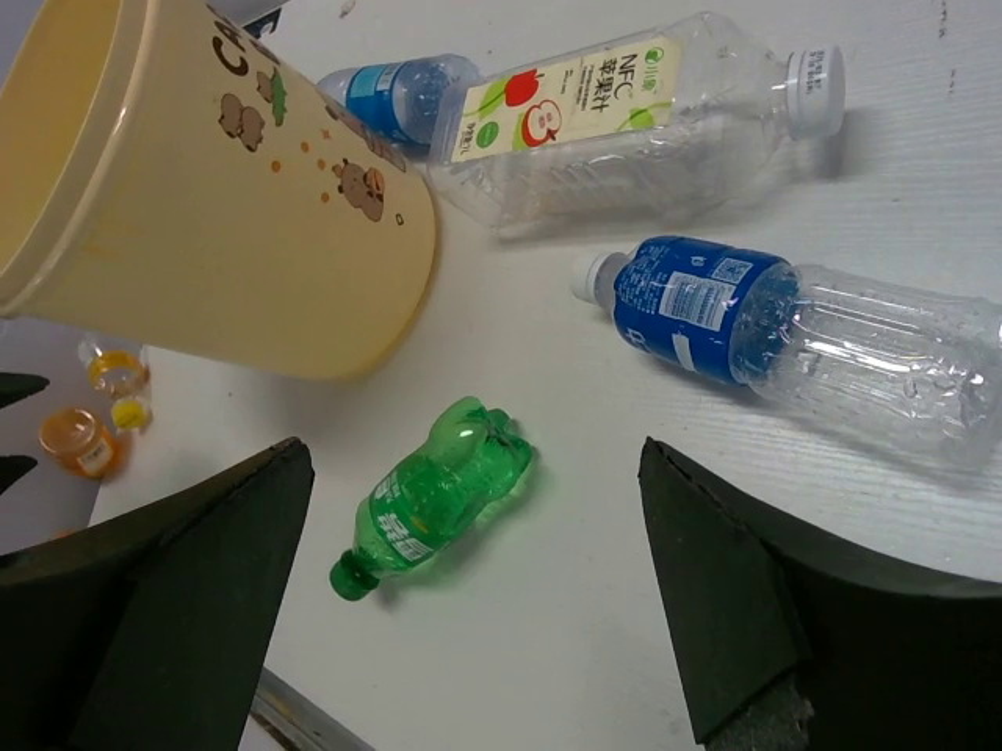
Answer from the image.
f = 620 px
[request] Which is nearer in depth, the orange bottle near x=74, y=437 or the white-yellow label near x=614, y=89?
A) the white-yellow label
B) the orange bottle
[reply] A) the white-yellow label
